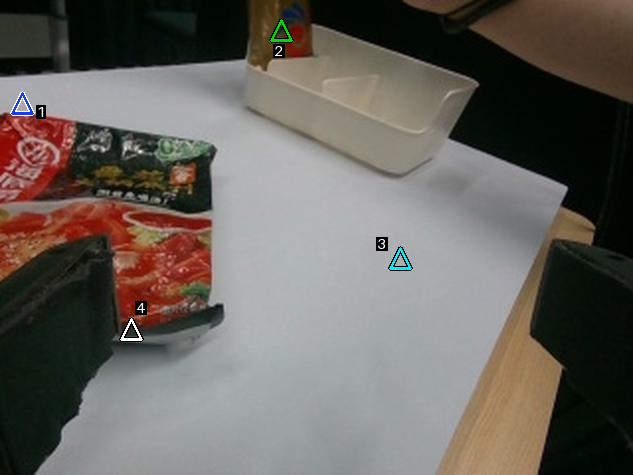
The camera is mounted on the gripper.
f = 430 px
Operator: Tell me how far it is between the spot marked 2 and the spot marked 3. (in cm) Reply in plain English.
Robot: Straight-line distance, the spot marked 2 to the spot marked 3: 30.8 cm.
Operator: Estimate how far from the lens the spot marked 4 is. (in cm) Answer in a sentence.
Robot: From the viewpoint of this photo, the spot marked 4 is 16.6 cm away.
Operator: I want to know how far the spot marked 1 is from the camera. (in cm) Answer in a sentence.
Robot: Seen from the camera, the spot marked 1 lies at a depth of 36.6 cm.
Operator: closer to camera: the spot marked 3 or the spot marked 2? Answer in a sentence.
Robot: In the comparison between the spot marked 3 and the spot marked 2, the closer to the camera is the spot marked 3.
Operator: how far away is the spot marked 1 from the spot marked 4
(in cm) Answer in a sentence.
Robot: In the real scene, the spot marked 4 and the spot marked 1 are separated by 32.0 cm, point to point.
